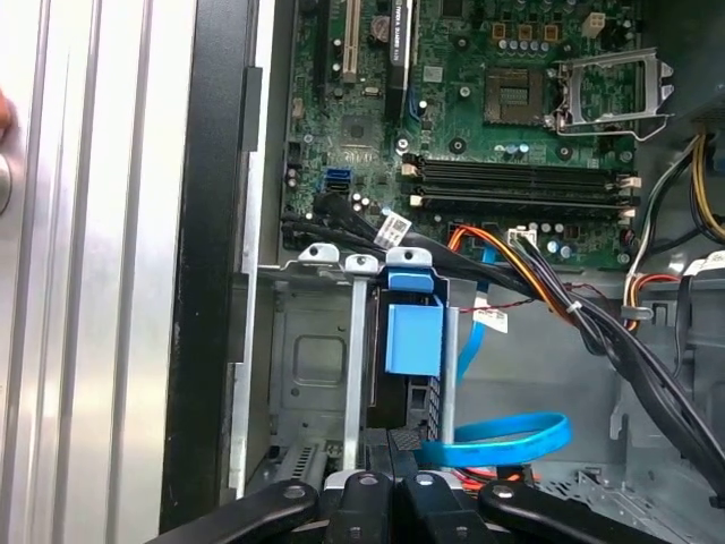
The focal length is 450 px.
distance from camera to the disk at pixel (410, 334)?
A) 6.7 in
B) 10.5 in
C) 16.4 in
A
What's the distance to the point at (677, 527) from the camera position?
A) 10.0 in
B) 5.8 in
A
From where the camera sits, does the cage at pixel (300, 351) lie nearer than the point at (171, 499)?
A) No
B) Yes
A
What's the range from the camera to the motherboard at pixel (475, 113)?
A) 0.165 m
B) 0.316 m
B
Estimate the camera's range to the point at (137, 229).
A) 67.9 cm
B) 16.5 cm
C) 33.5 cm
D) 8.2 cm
C
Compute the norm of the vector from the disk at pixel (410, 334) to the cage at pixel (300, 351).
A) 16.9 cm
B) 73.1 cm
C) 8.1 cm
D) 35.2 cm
A
